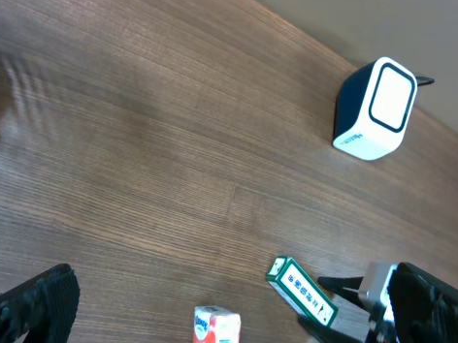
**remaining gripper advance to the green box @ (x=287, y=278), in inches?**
7.8 in

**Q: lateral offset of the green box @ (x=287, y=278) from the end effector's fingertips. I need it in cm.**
6.0 cm right

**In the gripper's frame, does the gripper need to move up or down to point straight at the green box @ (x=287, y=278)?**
down

